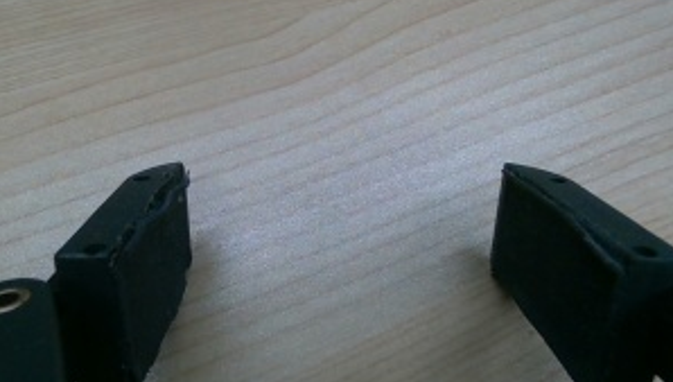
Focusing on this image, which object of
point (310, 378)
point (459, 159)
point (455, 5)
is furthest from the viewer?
point (455, 5)

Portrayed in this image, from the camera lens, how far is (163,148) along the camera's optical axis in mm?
118

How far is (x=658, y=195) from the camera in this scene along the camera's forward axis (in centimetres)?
12.1

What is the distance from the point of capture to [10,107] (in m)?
0.120

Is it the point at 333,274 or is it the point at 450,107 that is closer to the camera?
the point at 333,274

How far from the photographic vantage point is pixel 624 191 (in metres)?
0.121

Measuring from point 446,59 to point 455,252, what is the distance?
2.19 inches

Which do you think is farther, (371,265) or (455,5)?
(455,5)

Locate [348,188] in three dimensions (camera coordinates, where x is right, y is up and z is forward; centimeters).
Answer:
(0.3, 0.1, 11.6)

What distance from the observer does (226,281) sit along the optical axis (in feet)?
0.342

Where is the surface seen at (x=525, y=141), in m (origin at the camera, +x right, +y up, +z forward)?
(0.046, 0.012, 0.126)

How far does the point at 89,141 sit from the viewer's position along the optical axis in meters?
0.117

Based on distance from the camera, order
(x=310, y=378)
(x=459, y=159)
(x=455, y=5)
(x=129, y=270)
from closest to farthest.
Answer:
(x=129, y=270) < (x=310, y=378) < (x=459, y=159) < (x=455, y=5)

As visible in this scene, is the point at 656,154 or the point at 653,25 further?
the point at 653,25

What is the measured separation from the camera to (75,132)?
11.8cm

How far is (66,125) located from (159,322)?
7.0 cm

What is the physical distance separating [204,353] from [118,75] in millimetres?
77

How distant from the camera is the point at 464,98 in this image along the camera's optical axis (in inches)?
5.13

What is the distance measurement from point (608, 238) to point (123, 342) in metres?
0.067

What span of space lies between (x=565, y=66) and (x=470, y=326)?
0.079m

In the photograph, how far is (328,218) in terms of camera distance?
4.43 inches

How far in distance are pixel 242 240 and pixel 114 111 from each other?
0.050 meters

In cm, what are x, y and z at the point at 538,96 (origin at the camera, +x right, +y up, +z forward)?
(5.3, 2.5, 13.3)
